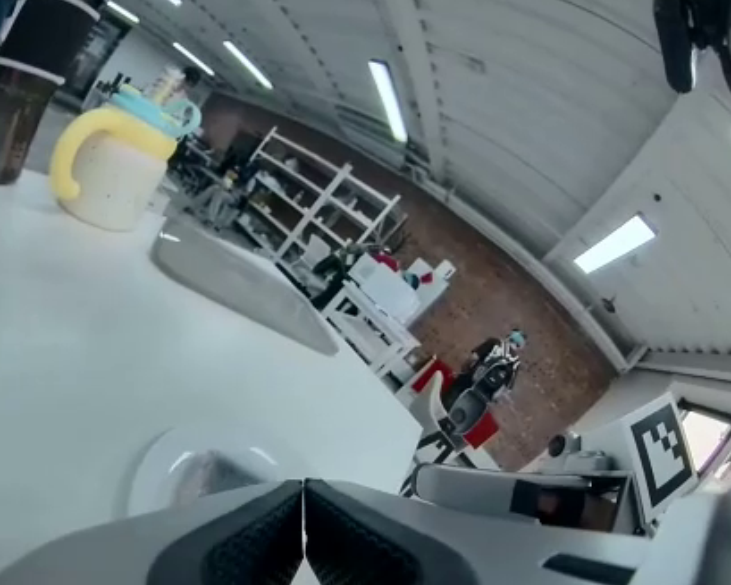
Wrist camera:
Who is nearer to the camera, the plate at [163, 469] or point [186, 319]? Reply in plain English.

The plate at [163, 469], it seems.

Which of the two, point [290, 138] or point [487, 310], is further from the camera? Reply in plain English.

Point [290, 138] is the more distant one.

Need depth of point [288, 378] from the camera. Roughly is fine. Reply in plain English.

The depth is 0.3 meters.

